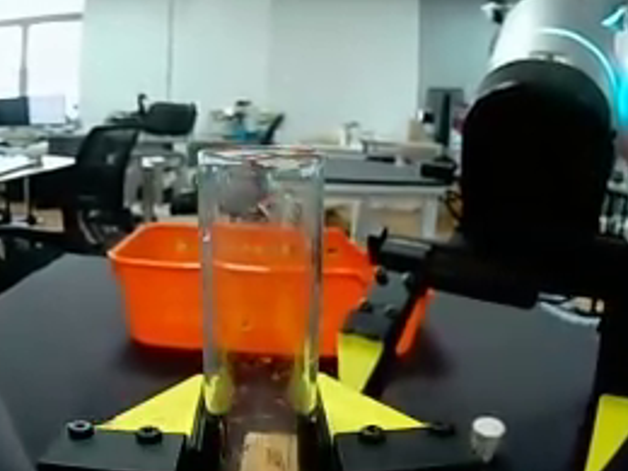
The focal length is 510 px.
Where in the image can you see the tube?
[262,274]

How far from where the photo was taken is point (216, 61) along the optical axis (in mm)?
4964

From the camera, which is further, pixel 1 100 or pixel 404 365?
pixel 1 100

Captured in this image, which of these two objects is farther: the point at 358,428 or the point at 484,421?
the point at 484,421

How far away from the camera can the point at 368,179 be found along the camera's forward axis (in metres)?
1.837

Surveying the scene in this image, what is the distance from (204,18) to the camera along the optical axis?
4.868 m

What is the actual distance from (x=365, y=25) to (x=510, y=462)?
5.238 metres

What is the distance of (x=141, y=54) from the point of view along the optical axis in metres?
4.909

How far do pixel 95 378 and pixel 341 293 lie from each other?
22.1cm

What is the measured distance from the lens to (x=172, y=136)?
8.345 feet

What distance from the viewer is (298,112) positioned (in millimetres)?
5103

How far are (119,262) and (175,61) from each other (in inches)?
198.12

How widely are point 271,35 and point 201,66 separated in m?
0.793

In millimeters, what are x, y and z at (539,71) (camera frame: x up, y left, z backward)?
(67, -97, -195)

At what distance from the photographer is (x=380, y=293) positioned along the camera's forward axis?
22.6 centimetres

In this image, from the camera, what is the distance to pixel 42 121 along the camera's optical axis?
5026 mm

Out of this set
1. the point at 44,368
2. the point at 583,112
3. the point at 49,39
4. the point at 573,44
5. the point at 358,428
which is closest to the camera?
the point at 358,428

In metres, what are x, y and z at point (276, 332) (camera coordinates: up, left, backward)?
(-0.016, 0.006, -0.083)
